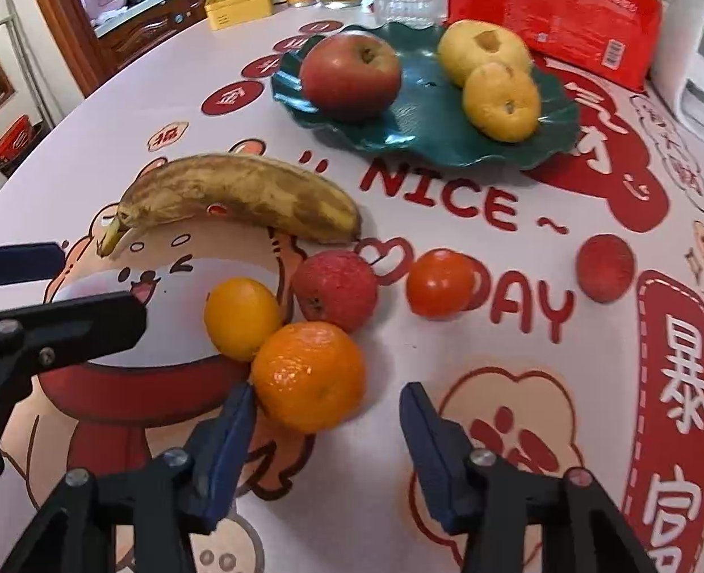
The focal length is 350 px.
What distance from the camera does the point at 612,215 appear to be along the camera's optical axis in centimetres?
18.1

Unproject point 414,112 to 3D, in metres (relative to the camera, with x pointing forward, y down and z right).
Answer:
(0.222, -0.123, 0.046)

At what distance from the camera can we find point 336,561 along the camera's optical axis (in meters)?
0.101

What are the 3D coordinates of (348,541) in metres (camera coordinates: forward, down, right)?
(0.105, 0.095, 0.001)

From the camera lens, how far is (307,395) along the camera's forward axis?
0.106 metres

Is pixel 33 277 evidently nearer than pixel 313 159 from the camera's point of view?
Yes

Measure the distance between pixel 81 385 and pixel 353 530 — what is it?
6.00 inches

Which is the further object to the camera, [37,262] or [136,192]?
[136,192]

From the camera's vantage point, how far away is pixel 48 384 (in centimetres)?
13.6

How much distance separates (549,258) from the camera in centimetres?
16.5

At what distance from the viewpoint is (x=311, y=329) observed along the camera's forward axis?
0.116 meters

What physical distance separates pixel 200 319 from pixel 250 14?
511mm

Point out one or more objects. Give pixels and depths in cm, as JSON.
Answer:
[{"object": "mandarin", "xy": [308, 376], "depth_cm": 10.7}, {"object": "red lychee", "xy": [335, 290], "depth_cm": 12.8}]

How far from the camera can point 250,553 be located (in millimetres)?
102

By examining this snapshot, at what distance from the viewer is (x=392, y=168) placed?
200mm

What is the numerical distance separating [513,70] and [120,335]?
0.780 ft

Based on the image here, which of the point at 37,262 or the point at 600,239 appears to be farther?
the point at 600,239

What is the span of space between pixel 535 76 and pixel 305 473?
0.336m
